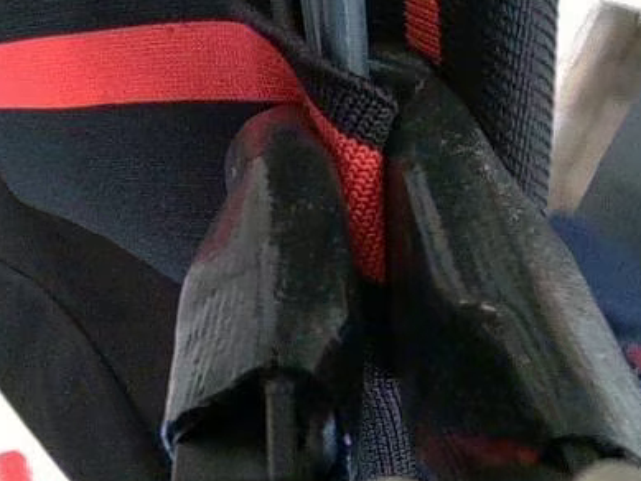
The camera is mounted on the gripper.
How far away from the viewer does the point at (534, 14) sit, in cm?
7.9
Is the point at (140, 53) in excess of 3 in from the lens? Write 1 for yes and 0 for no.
1
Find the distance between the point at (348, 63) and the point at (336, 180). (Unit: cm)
2.3
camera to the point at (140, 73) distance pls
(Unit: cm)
10.4
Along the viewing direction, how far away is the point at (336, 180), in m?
0.068
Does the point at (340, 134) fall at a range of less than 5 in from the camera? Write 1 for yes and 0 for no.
1
